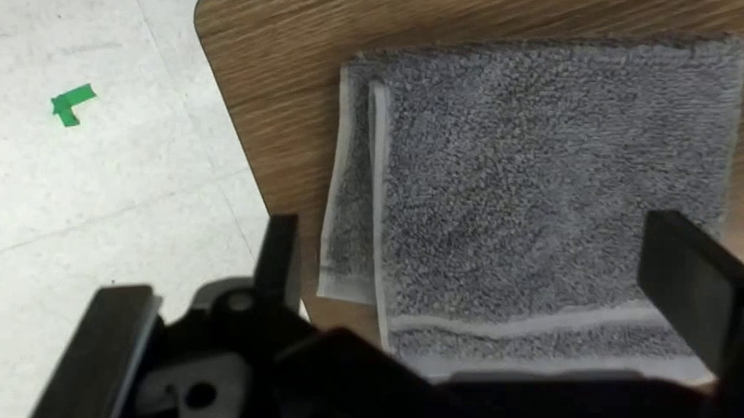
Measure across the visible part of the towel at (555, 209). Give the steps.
Real size ≈ 14.9 cm
Edge pixels: (372, 212), (723, 207)
Size in pixels = √((723 - 372)² + (212 - 207)²) = 351 px
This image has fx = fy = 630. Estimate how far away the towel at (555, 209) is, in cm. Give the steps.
Depth = focal length × real size / size in pixels = 630 × 14.9 / 351 = 26.7 cm
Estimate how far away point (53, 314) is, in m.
1.184
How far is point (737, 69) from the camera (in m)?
0.245
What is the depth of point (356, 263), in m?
0.307
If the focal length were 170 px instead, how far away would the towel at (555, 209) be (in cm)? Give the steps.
Depth = focal length × real size / size in pixels = 170 × 14.9 / 351 = 7.2 cm
